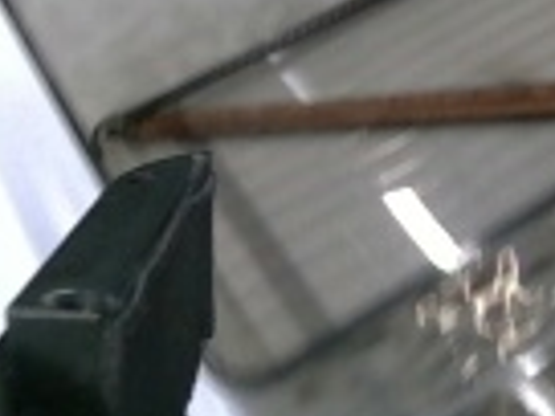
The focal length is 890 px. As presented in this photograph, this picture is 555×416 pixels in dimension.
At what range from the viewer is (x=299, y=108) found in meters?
0.299

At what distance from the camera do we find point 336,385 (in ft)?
0.613

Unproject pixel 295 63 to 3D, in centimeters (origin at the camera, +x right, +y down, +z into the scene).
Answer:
(0.7, -5.2, 31.7)

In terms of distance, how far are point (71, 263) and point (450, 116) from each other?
228 mm

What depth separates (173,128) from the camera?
0.303 meters

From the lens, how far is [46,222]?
0.299 metres

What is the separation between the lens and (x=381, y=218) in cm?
27.7

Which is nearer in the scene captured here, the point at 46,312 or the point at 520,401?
the point at 46,312

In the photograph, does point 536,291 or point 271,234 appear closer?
point 536,291

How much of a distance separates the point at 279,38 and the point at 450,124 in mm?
73

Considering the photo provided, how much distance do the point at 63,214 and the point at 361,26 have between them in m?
0.124

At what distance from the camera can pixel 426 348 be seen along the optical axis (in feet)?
0.647

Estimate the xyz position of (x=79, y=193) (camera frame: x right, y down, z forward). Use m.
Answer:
(-0.065, -0.005, 0.304)

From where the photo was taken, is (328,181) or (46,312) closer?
(46,312)

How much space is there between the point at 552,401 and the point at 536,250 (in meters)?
0.032

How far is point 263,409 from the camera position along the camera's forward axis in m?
0.179

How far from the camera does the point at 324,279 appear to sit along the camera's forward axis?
26.9cm

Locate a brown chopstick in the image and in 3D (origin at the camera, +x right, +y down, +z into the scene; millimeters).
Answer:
(438, 108), at (54, -33, 291)
